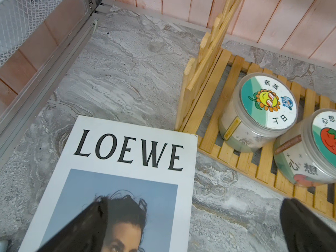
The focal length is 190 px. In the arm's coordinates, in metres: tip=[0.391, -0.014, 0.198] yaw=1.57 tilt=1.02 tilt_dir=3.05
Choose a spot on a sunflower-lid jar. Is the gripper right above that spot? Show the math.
Sunflower-lid jar: pixel (266, 101)
Where the gripper would land: (174, 214)
Error right in the picture ≈ 0.100 m
Error up in the picture ≈ 0.109 m
Picture right, in the arm's axes = (cos(yaw), sin(yaw)) = (cos(1.57), sin(1.57)) = (0.001, 1.000)
Picture up, in the arm's axes = (-sin(yaw), cos(yaw)) = (-1.000, 0.001)
Move = error right × picture right + error up × picture up = 0.100 × (0.001, 1.000) + 0.109 × (-1.000, 0.001) = (-0.109, 0.100) m
Goal = tip + move = (0.391, -0.014) + (-0.109, 0.100) = (0.282, 0.086) m
Length of the move = √((-0.109)² + 0.100²) = 0.148 m
Lined up (within 0.02 m)? 0.148 ≥ 0.02, so no
